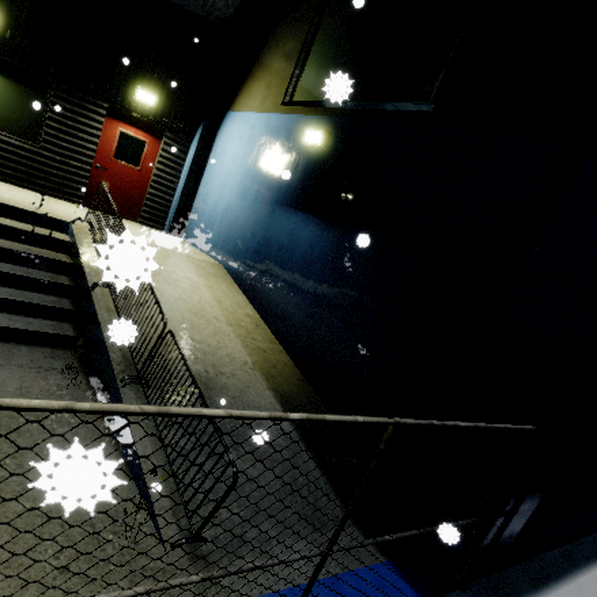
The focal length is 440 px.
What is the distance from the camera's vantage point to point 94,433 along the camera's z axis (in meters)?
4.63

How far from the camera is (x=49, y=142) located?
9569mm

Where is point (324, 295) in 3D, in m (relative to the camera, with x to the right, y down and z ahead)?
(0.40, -0.03, 7.69)

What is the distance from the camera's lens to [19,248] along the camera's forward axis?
6.85 metres

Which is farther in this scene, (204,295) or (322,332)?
(204,295)

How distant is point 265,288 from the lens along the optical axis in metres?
8.91

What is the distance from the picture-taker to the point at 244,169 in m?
10.4

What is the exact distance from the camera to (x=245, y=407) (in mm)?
5935

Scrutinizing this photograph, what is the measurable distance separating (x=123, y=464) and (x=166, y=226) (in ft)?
28.1

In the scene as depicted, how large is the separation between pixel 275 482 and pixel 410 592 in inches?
68.4

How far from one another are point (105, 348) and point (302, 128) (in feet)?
19.7

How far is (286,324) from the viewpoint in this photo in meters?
8.25

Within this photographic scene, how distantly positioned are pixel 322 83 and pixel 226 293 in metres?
4.56

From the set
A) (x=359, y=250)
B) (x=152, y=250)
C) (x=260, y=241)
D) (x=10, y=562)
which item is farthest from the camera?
(x=260, y=241)

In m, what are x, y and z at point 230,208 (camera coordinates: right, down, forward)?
(-1.68, -2.13, 10.50)

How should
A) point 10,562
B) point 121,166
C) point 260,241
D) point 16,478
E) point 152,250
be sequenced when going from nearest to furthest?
point 152,250, point 10,562, point 16,478, point 260,241, point 121,166

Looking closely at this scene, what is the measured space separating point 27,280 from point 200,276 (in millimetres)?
3376

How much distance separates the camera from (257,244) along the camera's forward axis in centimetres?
942

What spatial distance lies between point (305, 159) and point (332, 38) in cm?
248

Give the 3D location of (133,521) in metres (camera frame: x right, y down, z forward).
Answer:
(-1.50, 2.03, 3.68)

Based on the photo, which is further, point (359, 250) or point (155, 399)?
point (359, 250)

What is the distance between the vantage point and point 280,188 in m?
9.20

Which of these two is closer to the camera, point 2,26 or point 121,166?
point 2,26
